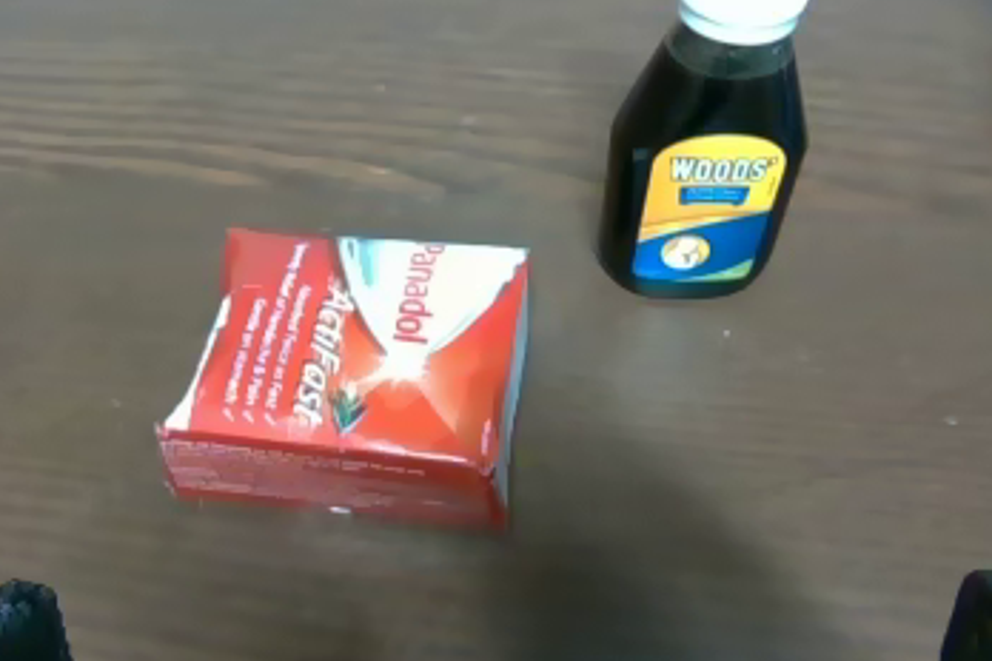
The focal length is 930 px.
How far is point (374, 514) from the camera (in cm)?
23.4
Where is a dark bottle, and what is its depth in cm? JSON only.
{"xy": [714, 112], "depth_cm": 23.0}
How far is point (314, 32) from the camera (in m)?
0.378
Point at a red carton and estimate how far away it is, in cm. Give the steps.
Pixel: (349, 377)
Endpoints: (199, 357), (517, 389)
Span in pixels = sqrt((517 - 199)^2 + (389 - 357)^2) = 320 px
Physical span: about 7.8 cm
Distance = focal length * physical span / span in pixels = 930 * 7.8 / 320 = 22.7 cm
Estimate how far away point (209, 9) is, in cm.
39.0
